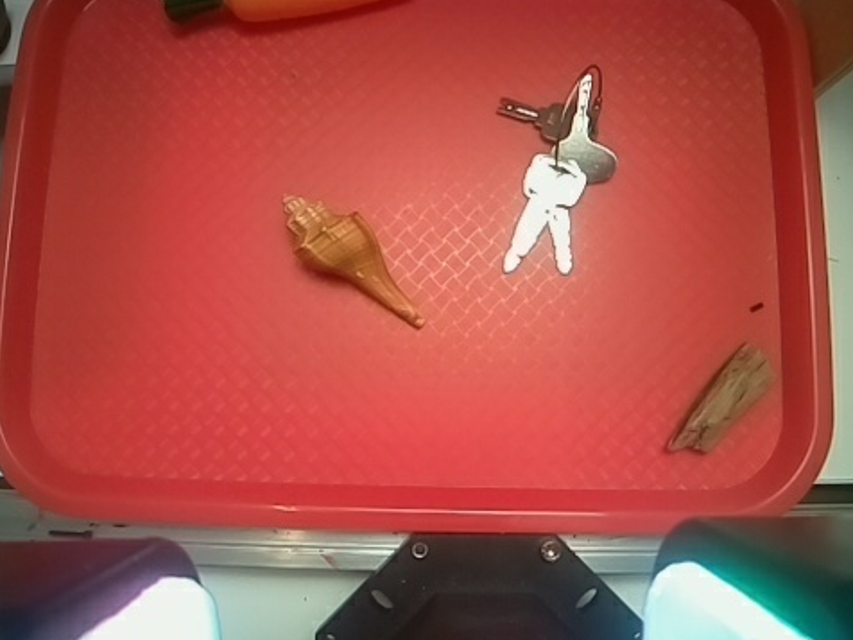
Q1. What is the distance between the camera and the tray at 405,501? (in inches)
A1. Roughly 11.1 inches.

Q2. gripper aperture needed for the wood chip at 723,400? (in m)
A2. Roughly 0.022 meters.

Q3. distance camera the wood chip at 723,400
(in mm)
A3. Roughly 285 millimeters.

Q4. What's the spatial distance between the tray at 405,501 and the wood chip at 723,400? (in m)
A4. Roughly 0.163 meters.

